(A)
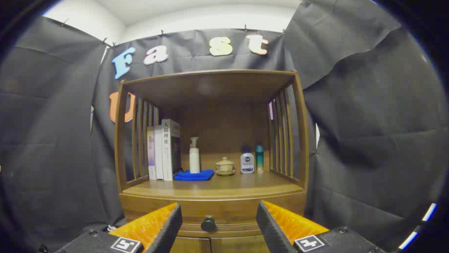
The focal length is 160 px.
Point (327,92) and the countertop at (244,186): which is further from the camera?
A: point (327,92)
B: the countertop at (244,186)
A
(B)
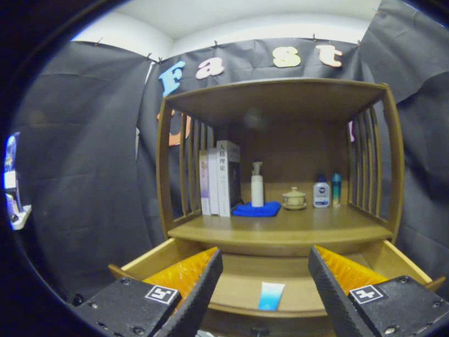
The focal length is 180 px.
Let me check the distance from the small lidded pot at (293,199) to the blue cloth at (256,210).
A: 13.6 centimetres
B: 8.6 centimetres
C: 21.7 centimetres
A
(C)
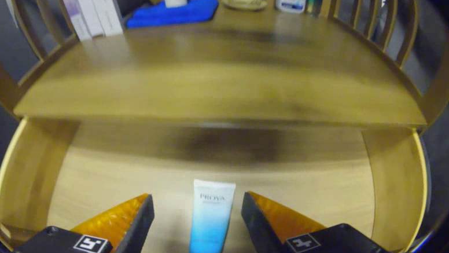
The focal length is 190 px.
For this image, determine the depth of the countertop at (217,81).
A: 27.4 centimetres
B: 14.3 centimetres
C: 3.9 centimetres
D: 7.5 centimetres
B
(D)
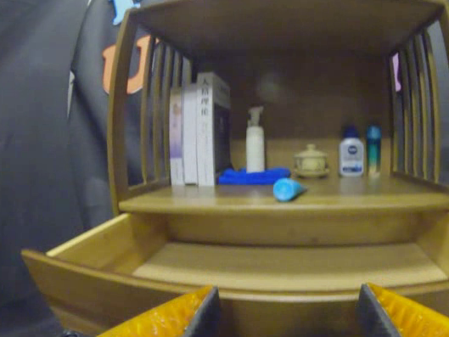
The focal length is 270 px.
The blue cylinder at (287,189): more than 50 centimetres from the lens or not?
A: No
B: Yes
A
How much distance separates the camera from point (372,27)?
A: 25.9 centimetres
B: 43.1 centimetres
B
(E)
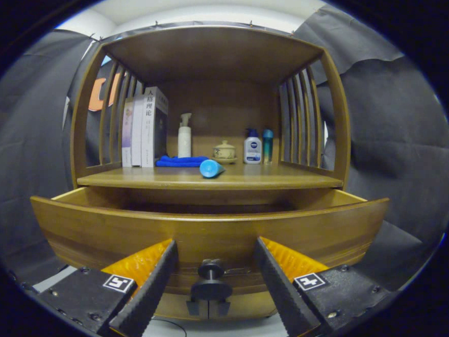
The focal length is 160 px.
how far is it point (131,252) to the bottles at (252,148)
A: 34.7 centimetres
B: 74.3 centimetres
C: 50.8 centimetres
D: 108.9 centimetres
C
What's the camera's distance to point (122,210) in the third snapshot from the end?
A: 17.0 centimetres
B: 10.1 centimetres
B
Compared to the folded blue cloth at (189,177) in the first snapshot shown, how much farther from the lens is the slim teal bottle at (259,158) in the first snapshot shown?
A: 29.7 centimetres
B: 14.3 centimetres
B
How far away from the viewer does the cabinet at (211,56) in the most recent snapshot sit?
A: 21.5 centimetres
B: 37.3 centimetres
B
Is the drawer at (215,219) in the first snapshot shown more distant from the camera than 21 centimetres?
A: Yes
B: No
A
